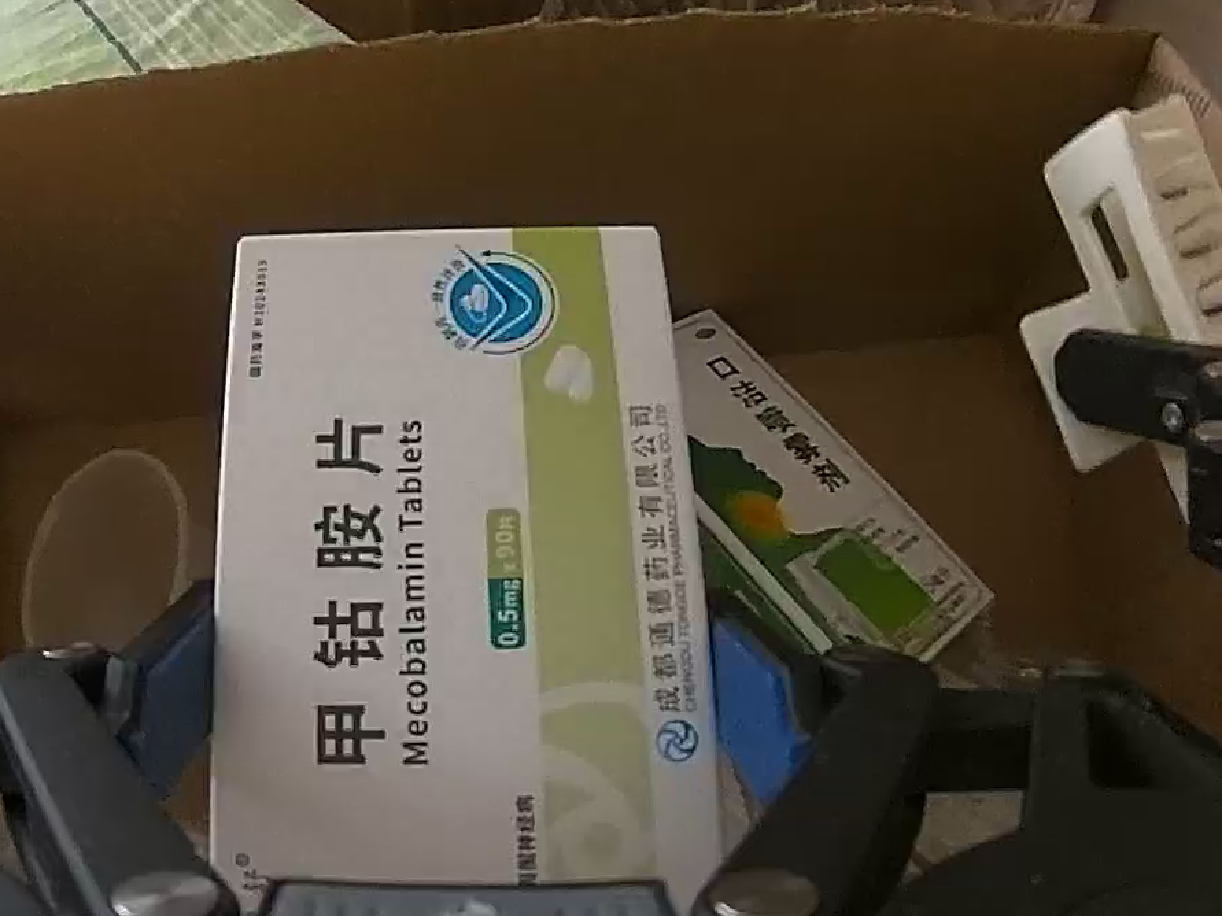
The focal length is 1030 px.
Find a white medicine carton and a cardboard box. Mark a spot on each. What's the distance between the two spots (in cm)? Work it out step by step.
White medicine carton: at (461, 630), depth ≈ 13.6 cm
Cardboard box: at (11, 277), depth ≈ 23.4 cm
Offset in the image plane ≈ 12.5 cm
Depth offset = 23.4 − 13.6 = 9.8 cm
Straight-line distance = √(offset in the image plane² + depth offset²) = √(12.5² + 9.8²) = 15.9 cm
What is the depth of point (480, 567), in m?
0.140
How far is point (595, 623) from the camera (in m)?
0.136
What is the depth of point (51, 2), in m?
0.425
